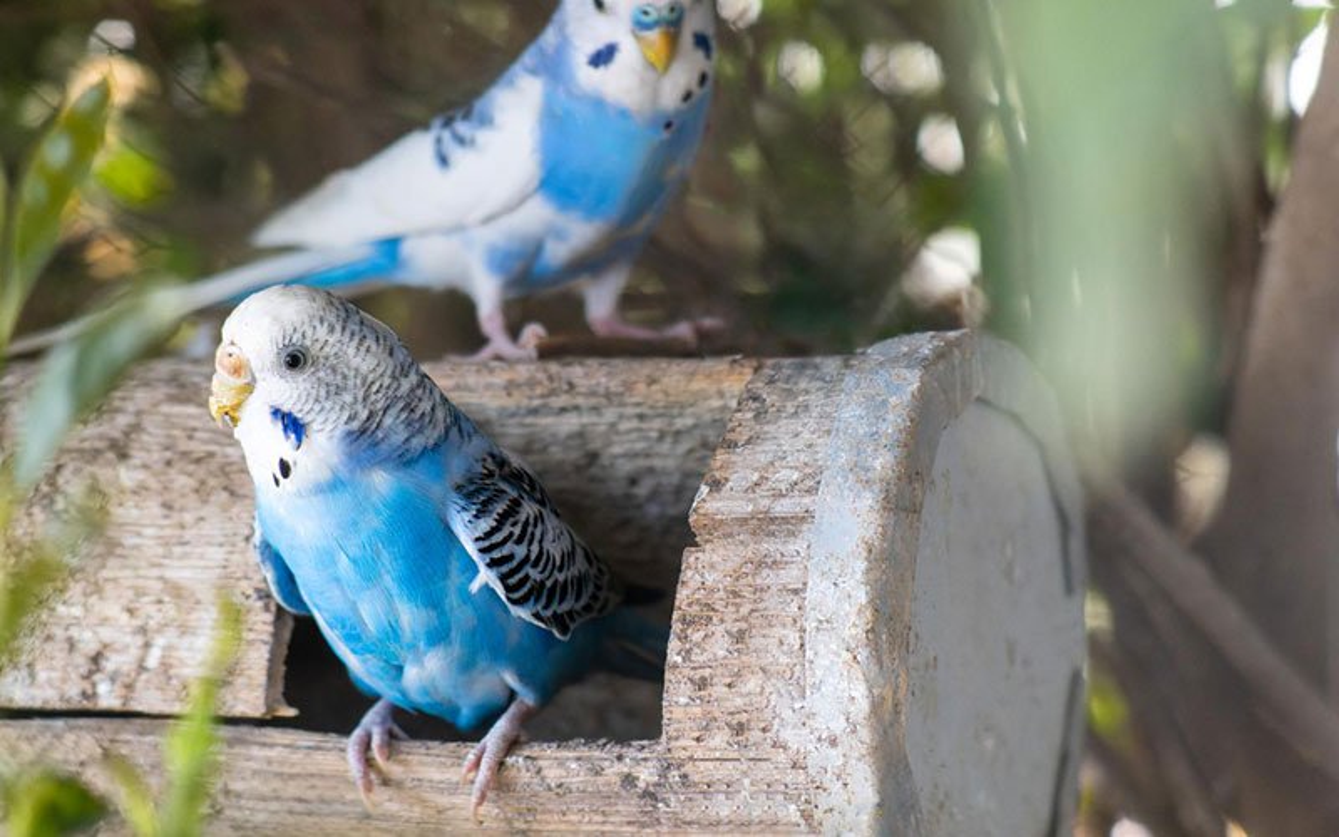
- Point (842,491) and the budgerigar at (410,531): distance?
Options: 0.06 meters | 0.02 meters | 0.09 meters | 0.03 meters
- 0.09 meters
- Between the green leaf at (87,374) and point (385,568), what's the distance?
Options: 0.18 meters | 0.08 meters | 0.12 meters | 0.28 meters
- 0.08 meters
- Depth to point (762,715), please.
Options: 0.80 meters | 2.82 meters | 1.50 meters | 0.42 meters
- 0.42 meters
- In this picture, how far from the camera is point (385,568)?
Options: 0.11 meters | 0.06 meters | 0.23 meters | 0.45 meters
- 0.45 meters
- does the green leaf at (87,374) sit further than 0.8 meters away from the lens
Options: Yes | No
- No
- Please report the distance between the lens and the budgerigar at (410,531).
Options: 0.45 meters | 0.74 meters
- 0.45 meters
- Is the camera more than 0.22 meters away from point (842,491)?
Options: No | Yes
- Yes
- In this picture, how far from the camera is point (859,556)?
Options: 0.89 meters | 1.87 meters | 0.42 meters | 3.93 meters
- 0.42 meters
